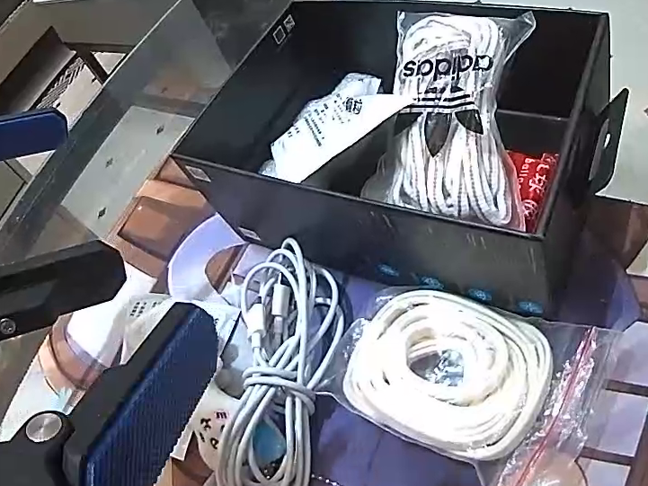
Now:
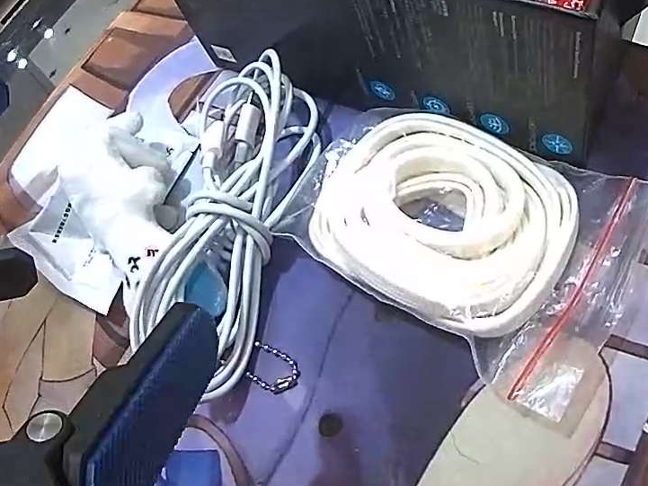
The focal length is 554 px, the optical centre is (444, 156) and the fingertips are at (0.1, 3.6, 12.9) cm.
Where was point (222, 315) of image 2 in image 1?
[283, 457]
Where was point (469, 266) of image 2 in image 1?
[469, 410]
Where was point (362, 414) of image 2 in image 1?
out of view
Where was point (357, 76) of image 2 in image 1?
[365, 257]
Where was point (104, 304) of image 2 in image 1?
[181, 452]
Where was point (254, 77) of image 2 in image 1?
[280, 262]
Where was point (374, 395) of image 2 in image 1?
out of view
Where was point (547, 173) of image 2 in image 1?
[525, 330]
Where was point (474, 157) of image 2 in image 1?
[466, 324]
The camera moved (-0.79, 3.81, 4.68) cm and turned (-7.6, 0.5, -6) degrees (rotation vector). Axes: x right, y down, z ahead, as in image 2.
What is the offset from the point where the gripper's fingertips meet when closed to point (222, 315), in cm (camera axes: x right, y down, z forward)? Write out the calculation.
Match in image 1: (283, 457)
Lens distortion: too large to triangulate
Depth ≈ 16.6 cm
Right of the camera ≈ -7.3 cm
Down from the camera ≈ 5.2 cm
Offset = (right, down, depth) - fingertips = (-7.3, 5.2, 16.6) - (0.1, 3.6, 12.9) = (-7.4, 1.6, 3.7) cm
Between the fingers? no
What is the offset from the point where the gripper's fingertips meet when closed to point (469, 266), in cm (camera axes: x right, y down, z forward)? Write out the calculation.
Match in image 1: (469, 410)
Lens distortion: too large to triangulate
Depth ≈ 15.4 cm
Right of the camera = (x - centre x) × depth / focal length = (469 - 444) × 15.4 / 554 = 0.7 cm
Down from the camera = (y - centre y) × depth / focal length = (266 - 156) × 15.4 / 554 = 3.1 cm
Offset = (right, down, depth) - fingertips = (0.7, 3.1, 15.4) - (0.1, 3.6, 12.9) = (0.6, -0.5, 2.5) cm
Between the fingers? no
